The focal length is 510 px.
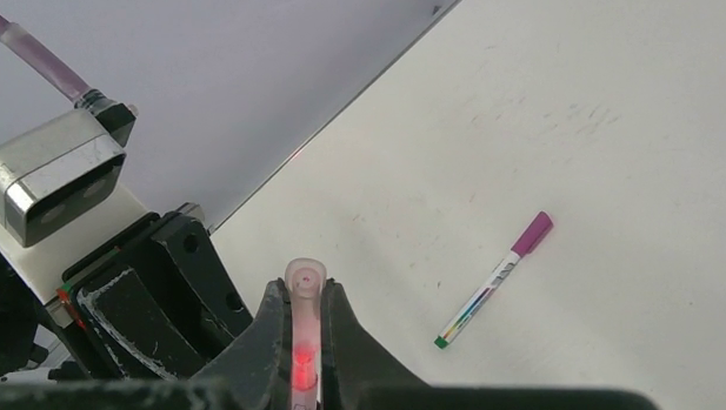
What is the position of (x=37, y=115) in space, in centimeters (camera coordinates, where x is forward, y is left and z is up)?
(55.4, 37.5, 10.4)

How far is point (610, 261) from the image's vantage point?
39.4 centimetres

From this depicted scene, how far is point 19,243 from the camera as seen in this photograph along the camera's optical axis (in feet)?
0.562

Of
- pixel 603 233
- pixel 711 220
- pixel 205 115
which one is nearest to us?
pixel 711 220

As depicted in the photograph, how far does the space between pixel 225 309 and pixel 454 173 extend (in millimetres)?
340

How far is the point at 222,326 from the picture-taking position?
21.3cm

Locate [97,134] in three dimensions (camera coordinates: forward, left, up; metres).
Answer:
(0.170, 0.093, 0.025)

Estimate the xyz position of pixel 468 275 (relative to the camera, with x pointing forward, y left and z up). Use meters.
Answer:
(0.444, -0.090, -0.061)

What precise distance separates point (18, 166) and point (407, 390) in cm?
16.6

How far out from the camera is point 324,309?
0.114 metres

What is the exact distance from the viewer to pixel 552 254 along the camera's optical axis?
0.418 meters

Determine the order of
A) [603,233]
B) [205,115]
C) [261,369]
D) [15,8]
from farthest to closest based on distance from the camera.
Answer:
[205,115], [15,8], [603,233], [261,369]

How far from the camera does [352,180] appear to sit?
58.0cm

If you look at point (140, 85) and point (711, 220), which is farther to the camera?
point (140, 85)

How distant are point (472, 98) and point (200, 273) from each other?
41.3cm

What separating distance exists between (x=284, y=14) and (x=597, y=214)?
0.437 m

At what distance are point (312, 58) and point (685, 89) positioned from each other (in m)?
0.430

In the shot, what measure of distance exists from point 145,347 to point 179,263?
0.118 feet

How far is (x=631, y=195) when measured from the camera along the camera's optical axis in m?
0.413

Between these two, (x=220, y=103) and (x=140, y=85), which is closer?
(x=140, y=85)

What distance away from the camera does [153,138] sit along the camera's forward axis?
0.642 m

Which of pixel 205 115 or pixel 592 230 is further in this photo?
pixel 205 115

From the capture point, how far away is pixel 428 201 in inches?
19.99
